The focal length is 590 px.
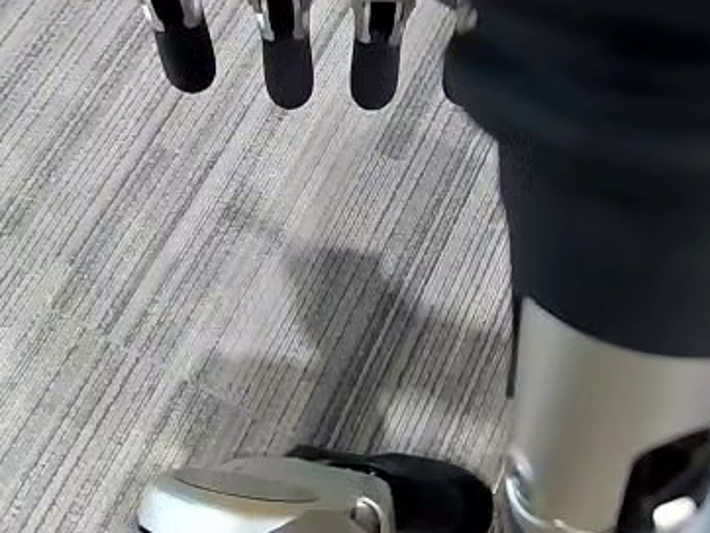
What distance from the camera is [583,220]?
0.063 m

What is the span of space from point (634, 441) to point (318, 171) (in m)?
0.535

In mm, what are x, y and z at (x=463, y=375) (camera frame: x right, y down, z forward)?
(102, 100, 553)

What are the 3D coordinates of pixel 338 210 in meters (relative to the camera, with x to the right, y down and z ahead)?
(-0.016, -0.056, 0.584)

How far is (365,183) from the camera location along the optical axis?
59.2cm

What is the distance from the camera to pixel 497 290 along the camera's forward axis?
0.572 meters

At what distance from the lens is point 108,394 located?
548 mm

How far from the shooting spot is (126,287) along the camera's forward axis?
565 millimetres

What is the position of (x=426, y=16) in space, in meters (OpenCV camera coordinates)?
(0.080, -0.278, 0.649)

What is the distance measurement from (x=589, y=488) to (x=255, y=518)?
0.223m

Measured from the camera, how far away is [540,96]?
0.058 meters

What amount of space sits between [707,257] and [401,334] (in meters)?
0.504

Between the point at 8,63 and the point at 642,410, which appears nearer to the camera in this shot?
the point at 642,410

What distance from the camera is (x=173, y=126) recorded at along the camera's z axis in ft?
1.967

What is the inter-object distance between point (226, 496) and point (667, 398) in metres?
0.263

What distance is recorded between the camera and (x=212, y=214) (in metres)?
0.580

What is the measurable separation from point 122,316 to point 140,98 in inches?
8.77

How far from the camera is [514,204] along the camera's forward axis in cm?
7.0

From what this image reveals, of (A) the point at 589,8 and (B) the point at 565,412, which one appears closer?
(A) the point at 589,8

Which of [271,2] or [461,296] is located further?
[461,296]

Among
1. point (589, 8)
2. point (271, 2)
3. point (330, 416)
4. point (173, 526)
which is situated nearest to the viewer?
point (589, 8)

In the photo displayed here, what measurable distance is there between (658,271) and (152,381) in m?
0.544

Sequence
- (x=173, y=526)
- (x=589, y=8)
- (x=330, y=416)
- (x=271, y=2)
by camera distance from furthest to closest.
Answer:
1. (x=330, y=416)
2. (x=173, y=526)
3. (x=271, y=2)
4. (x=589, y=8)
